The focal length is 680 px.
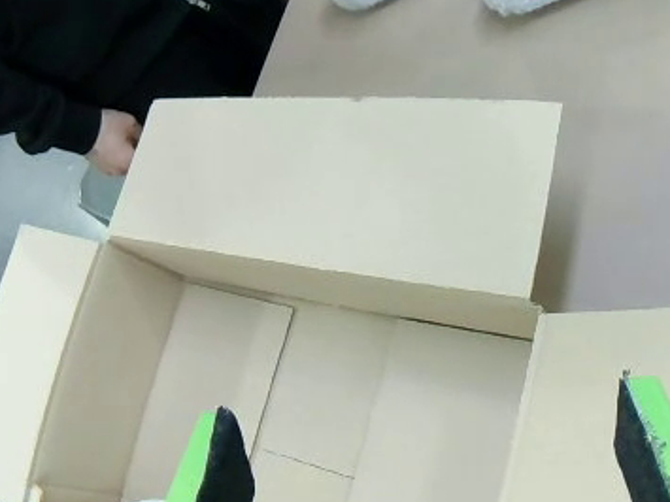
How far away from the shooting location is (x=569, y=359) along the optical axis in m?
0.329

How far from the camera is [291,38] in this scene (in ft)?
2.170

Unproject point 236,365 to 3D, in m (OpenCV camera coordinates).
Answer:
(-0.082, 0.095, 0.559)

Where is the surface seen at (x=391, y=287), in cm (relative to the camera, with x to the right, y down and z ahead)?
(3.5, 2.3, 42.2)

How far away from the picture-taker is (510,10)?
1.724ft

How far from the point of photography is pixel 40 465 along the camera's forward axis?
499mm

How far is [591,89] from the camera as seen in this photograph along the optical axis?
1.612ft

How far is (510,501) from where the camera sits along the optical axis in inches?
13.00

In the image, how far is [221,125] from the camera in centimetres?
50.4

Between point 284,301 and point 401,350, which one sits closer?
point 401,350

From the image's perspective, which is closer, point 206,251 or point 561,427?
point 561,427

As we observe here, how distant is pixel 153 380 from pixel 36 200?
2.084 m

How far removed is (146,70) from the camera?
81.6 cm

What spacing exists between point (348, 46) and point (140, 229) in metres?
0.263

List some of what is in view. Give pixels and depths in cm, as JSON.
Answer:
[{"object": "open cardboard box", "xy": [344, 399], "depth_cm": 50.3}]

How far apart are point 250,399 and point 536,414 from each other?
10.69 inches

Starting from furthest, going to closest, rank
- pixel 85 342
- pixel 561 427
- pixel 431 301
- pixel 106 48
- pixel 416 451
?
1. pixel 106 48
2. pixel 85 342
3. pixel 416 451
4. pixel 431 301
5. pixel 561 427

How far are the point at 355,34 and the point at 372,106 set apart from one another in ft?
0.694
